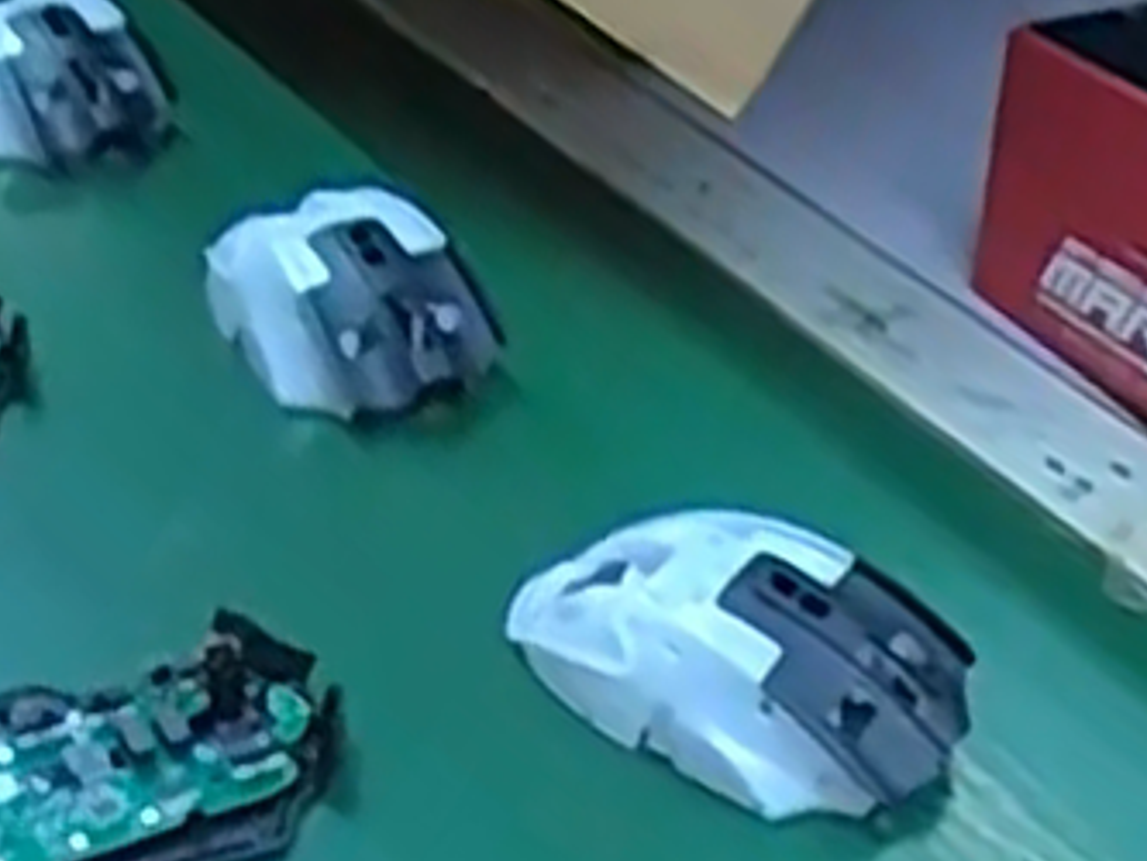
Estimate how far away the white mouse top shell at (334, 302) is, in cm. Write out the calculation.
Opposite edges: (206, 302), (489, 304)
Actual size ≈ 8.5 cm
Size in pixels = √((489 − 206)² + (304 − 302)²) = 283 px
Focal length ≈ 2180 px
Depth = focal length × actual size ÷ size in pixels = 2180 × 8.5 ÷ 283 = 65.5 cm
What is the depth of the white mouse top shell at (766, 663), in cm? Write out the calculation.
Opposite edges: (532, 574), (942, 782)
Actual size ≈ 11.3 cm
Size in pixels = √((942 − 532)² + (782 − 574)²) = 460 px
Depth = focal length × actual size ÷ size in pixels = 2180 × 11.3 ÷ 460 = 53.6 cm
